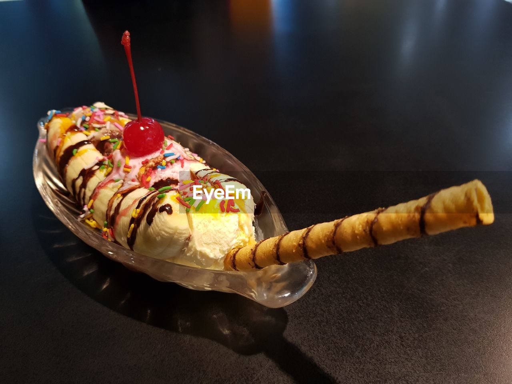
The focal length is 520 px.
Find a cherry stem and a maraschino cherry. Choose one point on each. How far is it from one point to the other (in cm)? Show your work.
Cherry stem: pixel (132, 71), depth ≈ 31.2 cm
Maraschino cherry: pixel (141, 127), depth ≈ 31.2 cm
Offset in the image plane ≈ 3.3 cm
Depth offset = 31.2 − 31.2 = 0.0 cm
Distance = √(offset in the image plane² + depth offset²) = √(3.3² + 0.0²) = 3.3 cm
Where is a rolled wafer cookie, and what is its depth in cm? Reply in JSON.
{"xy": [371, 229], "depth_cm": 20.6}
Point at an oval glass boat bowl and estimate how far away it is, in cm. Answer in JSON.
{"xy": [190, 277], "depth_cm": 26.6}
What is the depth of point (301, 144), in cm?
40.0
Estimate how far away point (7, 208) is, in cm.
35.1
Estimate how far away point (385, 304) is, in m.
0.284
